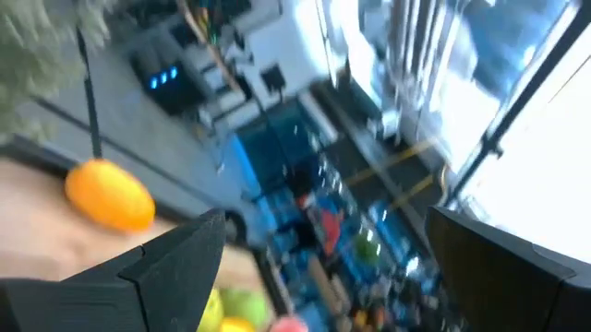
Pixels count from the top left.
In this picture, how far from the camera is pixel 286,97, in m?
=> 4.40
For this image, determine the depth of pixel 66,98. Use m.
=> 1.86
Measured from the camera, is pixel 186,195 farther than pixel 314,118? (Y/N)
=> N
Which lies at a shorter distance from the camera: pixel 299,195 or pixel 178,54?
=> pixel 178,54
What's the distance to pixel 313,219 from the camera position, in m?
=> 4.24
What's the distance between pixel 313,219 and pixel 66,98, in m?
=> 3.13
